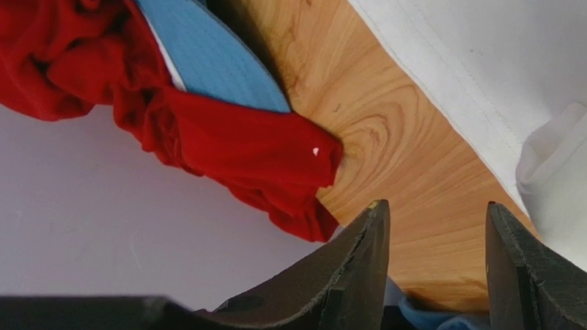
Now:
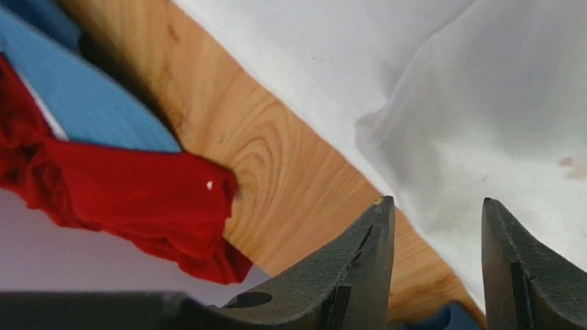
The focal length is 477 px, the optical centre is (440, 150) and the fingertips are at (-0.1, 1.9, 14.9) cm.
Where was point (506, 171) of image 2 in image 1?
out of view
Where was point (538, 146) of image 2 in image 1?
out of view
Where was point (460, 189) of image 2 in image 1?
out of view
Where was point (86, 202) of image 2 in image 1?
[195, 151]
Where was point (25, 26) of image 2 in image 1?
out of view
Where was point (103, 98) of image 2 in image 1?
[224, 53]
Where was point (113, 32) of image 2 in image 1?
out of view
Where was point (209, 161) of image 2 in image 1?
[318, 126]
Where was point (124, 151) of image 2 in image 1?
[236, 106]
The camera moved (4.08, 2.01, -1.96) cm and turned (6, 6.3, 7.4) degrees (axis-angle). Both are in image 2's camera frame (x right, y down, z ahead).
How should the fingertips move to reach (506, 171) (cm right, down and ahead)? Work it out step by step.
In image 1: out of view, so can't triangulate
Depth ≈ 17.9 cm
Right of the camera = (x - centre x) × depth / focal length = (506 - 440) × 17.9 / 477 = 2.5 cm
Down from the camera = (y - centre y) × depth / focal length = (171 - 150) × 17.9 / 477 = 0.8 cm
From the fingertips = (right, down, depth) - fingertips = (2.5, 0.8, 17.9) - (-0.1, 1.9, 14.9) = (2.6, -1.1, 3.0) cm
Is that point where the fingertips would close? no
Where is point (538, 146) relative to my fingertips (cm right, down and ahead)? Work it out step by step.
In image 1: out of view, so can't triangulate
Depth ≈ 16.6 cm
Right of the camera = (x - centre x) × depth / focal length = (538 - 440) × 16.6 / 477 = 3.4 cm
Down from the camera = (y - centre y) × depth / focal length = (146 - 150) × 16.6 / 477 = -0.1 cm
From the fingertips = (right, down, depth) - fingertips = (3.4, -0.1, 16.6) - (-0.1, 1.9, 14.9) = (3.5, -2.0, 1.7) cm
Is that point where the fingertips would close? no
